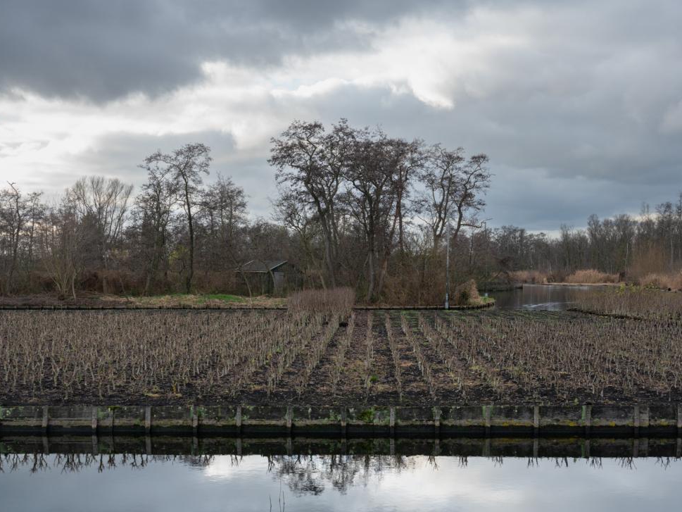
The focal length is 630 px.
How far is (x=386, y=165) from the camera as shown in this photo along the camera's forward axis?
96.5ft

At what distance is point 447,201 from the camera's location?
118 ft

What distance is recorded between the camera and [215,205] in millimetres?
38238

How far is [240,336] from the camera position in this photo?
15.7 metres

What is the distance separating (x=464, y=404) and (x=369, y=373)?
2449 mm

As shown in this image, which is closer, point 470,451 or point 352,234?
point 470,451

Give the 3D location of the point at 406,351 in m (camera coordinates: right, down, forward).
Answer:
(1.44, 2.11, 13.73)

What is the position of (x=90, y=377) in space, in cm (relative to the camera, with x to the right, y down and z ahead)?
(-418, 203, 1054)

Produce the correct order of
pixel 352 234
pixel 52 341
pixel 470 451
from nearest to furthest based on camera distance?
pixel 470 451, pixel 52 341, pixel 352 234

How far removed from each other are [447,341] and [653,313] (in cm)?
1065

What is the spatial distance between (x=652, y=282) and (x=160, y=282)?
32.6 meters

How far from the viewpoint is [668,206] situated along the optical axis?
74.4 m

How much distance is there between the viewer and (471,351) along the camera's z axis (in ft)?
43.4

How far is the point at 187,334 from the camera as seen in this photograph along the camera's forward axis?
16.1 meters

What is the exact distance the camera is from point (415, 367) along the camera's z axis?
11.6m

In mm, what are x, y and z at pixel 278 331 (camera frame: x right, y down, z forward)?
(-1622, 1953, 16265)

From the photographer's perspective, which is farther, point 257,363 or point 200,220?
point 200,220

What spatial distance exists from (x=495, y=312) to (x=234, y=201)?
864 inches

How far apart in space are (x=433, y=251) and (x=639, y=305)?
10.5 metres

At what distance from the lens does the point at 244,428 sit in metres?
7.99

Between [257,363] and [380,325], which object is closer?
[257,363]

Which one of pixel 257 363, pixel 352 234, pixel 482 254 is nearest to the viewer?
pixel 257 363

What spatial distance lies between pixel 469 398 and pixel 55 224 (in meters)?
31.6
